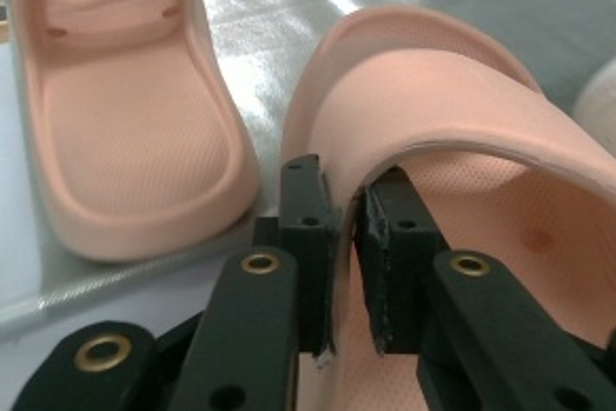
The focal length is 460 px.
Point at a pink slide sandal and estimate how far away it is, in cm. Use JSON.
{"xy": [144, 154], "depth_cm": 18.1}
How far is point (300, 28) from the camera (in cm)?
30.4
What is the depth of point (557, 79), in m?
0.282
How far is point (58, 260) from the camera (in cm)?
18.4
